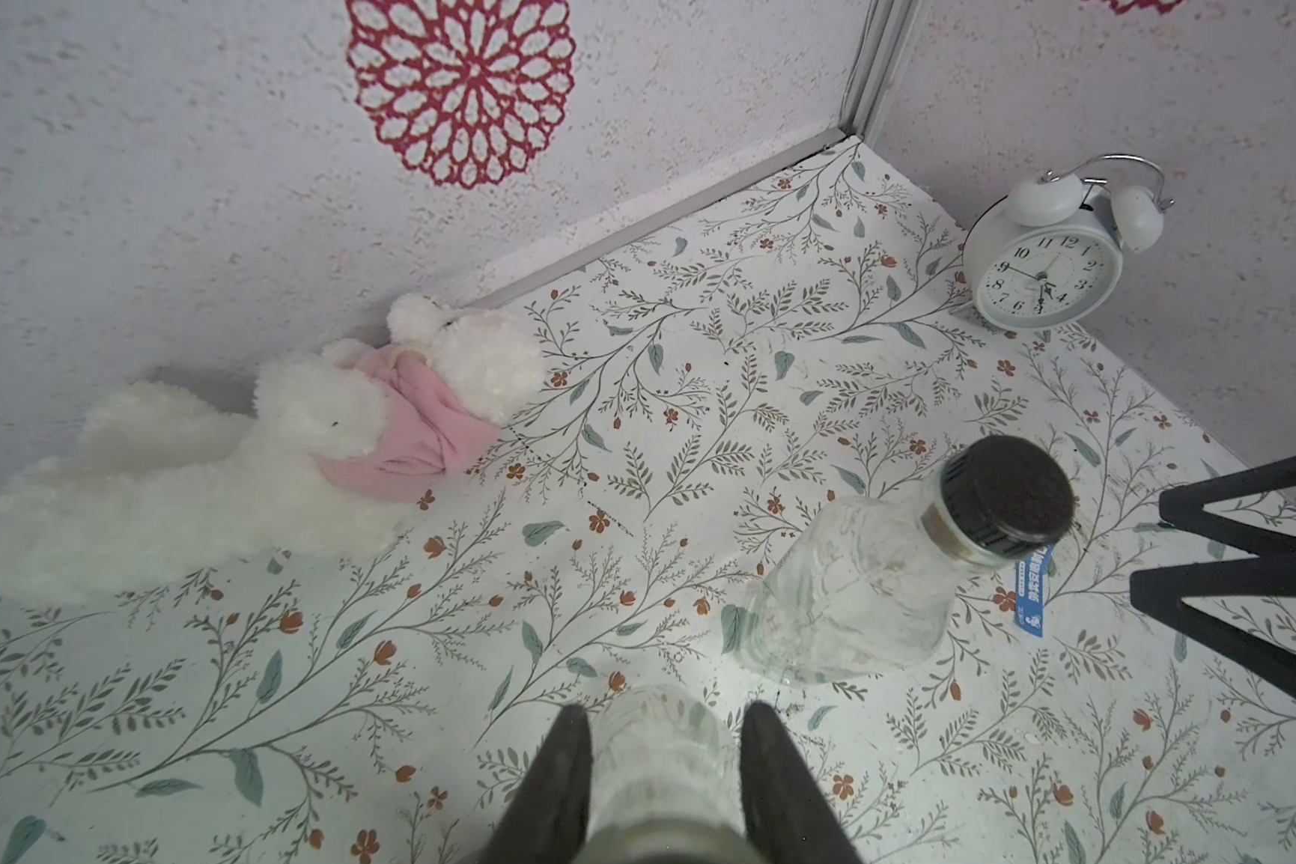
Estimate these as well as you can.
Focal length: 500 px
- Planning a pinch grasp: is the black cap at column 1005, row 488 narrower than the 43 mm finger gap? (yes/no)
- yes
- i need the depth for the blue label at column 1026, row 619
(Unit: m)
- ~0.366 m
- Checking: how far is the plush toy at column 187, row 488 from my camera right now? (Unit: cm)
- ~28.2 cm
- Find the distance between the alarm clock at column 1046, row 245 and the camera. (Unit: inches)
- ~16.1 in
